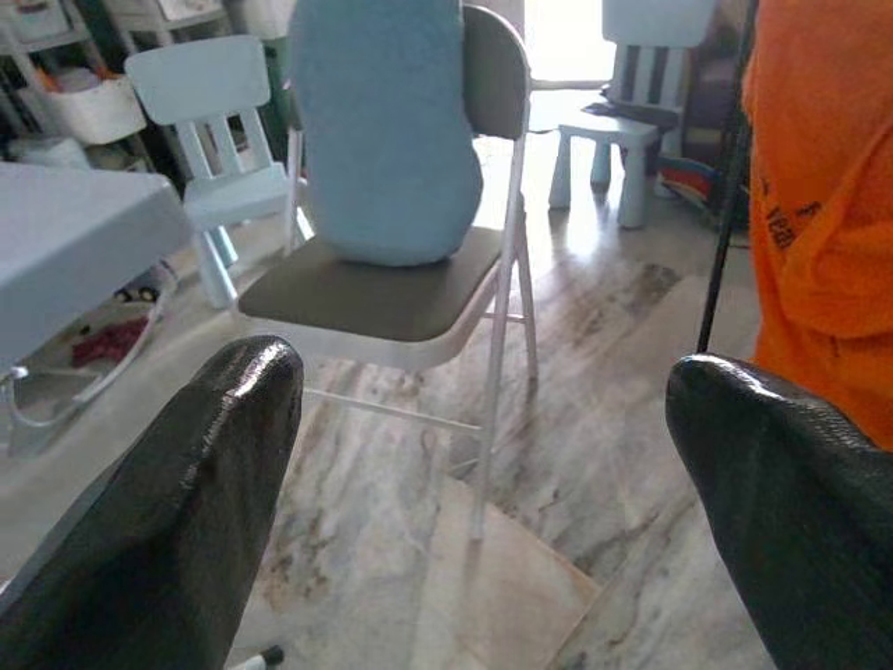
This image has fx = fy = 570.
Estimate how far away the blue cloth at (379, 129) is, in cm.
91.5
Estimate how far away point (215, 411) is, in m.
0.073
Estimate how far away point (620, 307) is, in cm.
143.9
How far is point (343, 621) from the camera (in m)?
0.884
